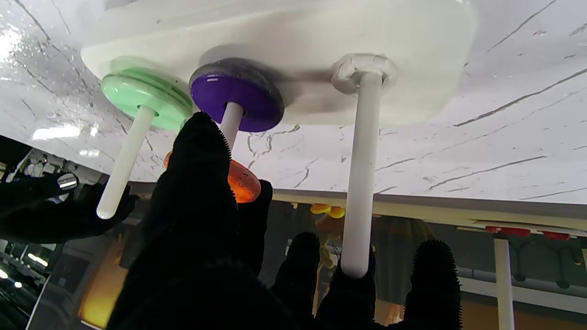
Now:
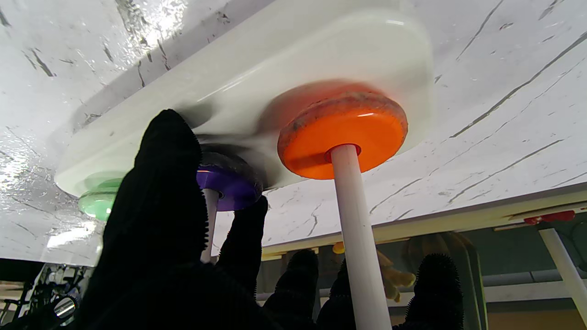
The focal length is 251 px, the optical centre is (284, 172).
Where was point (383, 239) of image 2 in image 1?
hidden
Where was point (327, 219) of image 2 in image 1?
[317, 175]
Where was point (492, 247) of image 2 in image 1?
[449, 242]
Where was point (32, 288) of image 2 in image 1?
[14, 172]
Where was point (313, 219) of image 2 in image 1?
[305, 172]
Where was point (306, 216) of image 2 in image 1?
[300, 167]
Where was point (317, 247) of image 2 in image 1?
[297, 203]
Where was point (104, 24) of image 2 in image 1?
out of view
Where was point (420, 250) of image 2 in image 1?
[387, 228]
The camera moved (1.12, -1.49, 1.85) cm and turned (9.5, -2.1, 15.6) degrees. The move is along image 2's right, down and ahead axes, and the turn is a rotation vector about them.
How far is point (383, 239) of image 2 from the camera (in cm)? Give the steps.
Same point in image 1: hidden, so can't triangulate
Estimated depth: about 57.5 cm
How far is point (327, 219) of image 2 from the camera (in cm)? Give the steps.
Same point in image 1: (317, 175)
Lens distortion: small
Corrected for the turn = (317, 175) rotated by (-9.5, 2.1, -15.6) degrees = (332, 206)
Shift in y = 206 - 219 = -13 px
Pixels from centre = 206 - 172 = 34 px
Depth = (focal length * move down - pixels from centre * move ahead) / shift = (251 * (-1.49) - 34 * 1.85) / (-13) = (-373.99 - 62.9) / (-13) = -436.89 / (-13) = 33.6 cm
